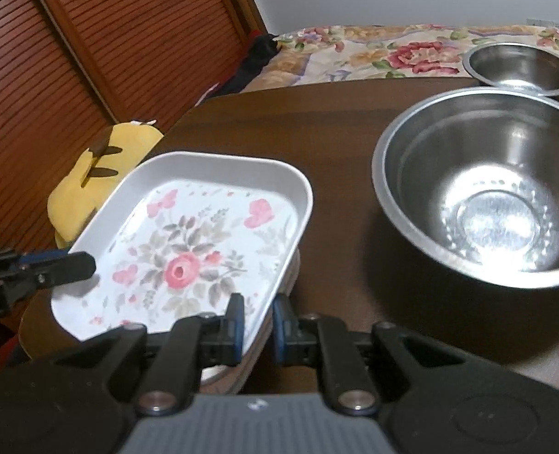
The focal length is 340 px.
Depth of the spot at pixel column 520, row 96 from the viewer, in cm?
19.6 centimeters
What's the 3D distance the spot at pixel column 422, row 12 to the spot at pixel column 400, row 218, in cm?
209.6 centimeters
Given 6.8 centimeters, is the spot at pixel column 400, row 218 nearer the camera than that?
No
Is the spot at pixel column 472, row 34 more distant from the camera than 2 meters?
No
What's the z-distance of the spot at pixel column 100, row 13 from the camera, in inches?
29.2 inches
